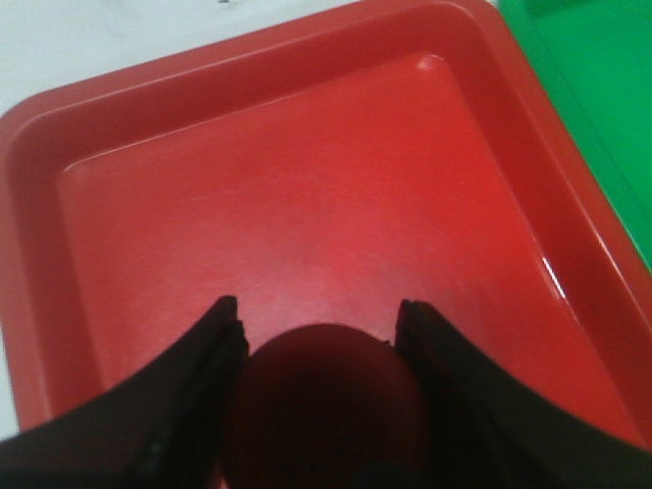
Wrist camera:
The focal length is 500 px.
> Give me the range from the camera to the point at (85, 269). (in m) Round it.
0.24
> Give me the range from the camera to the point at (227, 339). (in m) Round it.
0.10
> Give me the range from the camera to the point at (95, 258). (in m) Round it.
0.24
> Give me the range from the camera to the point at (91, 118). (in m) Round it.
0.24
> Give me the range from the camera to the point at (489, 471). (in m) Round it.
0.07
